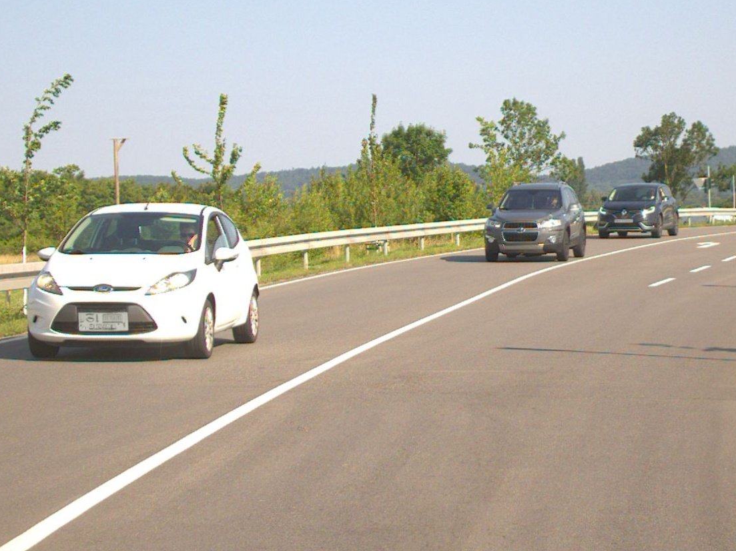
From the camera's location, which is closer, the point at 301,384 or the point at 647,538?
the point at 647,538

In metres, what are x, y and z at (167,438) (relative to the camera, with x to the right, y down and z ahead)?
(-1.24, 1.01, 14.27)

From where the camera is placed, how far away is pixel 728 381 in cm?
1873

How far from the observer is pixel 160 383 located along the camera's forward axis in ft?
60.1

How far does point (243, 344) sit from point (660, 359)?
4023mm

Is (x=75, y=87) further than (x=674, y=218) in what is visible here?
No

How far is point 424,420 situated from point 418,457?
2.13 meters

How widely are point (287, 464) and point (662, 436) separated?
2.94 metres

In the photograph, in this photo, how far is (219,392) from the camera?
17397 mm

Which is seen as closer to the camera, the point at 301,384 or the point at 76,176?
the point at 301,384

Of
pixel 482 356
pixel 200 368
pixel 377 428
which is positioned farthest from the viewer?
pixel 482 356

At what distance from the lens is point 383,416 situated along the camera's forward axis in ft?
51.0

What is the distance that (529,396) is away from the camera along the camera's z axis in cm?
1728

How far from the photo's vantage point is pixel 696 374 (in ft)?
64.4

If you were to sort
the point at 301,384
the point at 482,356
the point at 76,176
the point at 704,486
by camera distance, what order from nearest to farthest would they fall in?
the point at 704,486 → the point at 301,384 → the point at 482,356 → the point at 76,176

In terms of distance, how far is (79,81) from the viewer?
40.4 m

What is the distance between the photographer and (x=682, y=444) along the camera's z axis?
14105 millimetres

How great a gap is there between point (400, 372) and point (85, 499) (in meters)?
8.14

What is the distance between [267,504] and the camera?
444 inches

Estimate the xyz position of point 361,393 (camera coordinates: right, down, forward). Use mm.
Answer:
(-50, 896, 17515)

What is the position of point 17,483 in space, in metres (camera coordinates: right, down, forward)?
(-1.83, 1.08, 12.02)

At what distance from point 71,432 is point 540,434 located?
9.78 ft

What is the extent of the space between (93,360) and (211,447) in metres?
6.93
